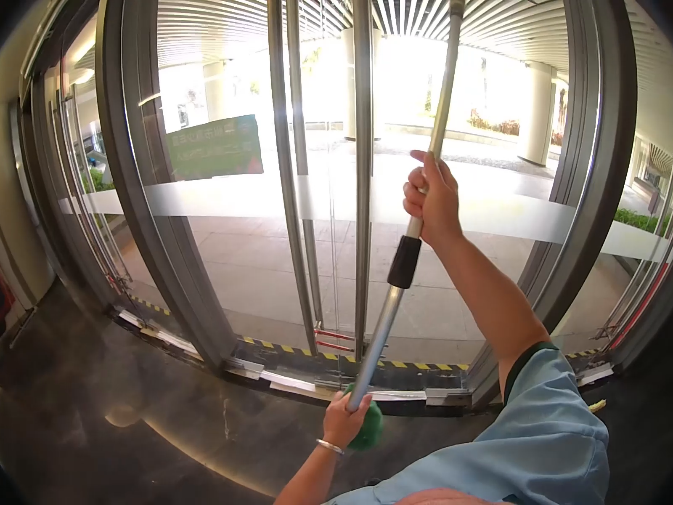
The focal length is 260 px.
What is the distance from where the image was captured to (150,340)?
181.7 cm

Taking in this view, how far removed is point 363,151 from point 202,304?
49.60 inches

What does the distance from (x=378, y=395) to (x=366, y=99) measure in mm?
1530

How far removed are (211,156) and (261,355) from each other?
144.9cm

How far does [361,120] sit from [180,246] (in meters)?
1.070

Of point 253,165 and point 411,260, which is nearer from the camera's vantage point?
point 411,260

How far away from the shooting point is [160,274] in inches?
40.99

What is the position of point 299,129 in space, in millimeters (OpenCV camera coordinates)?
(-109, -365, 699)

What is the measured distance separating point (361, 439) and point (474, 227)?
0.657 meters

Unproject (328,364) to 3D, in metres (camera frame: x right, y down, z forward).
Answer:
(-0.059, 0.770, 1.657)

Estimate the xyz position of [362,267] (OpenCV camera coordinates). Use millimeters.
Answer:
(79, 44, 785)

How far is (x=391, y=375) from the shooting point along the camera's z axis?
60.37 inches

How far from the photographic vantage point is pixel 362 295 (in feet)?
2.761

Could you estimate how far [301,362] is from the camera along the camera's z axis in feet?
5.413

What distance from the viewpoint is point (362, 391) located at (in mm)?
416

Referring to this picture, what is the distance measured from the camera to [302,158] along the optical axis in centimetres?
74.7

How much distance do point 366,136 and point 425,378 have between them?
154.7 cm

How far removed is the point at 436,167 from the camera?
319 mm

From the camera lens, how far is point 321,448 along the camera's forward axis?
0.383 meters
